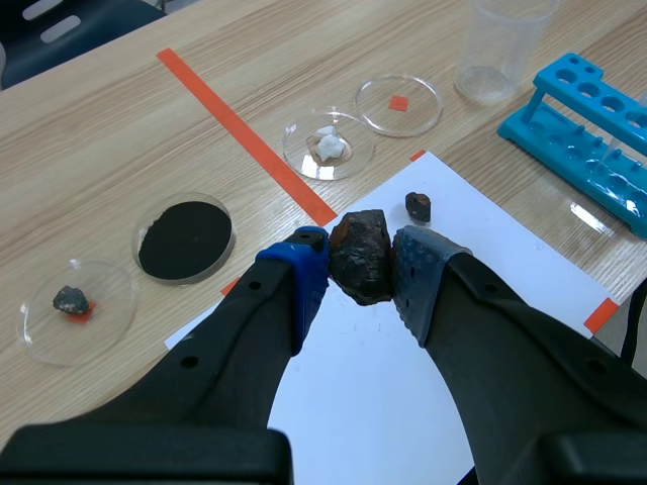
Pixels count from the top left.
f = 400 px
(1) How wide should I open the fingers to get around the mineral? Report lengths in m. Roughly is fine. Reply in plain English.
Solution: About 0.02 m.
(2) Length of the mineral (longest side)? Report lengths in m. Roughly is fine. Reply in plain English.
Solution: Somewhere around 0.03 m.
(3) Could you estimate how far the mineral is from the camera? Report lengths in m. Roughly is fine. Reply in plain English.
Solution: Depth: 0.14 m.
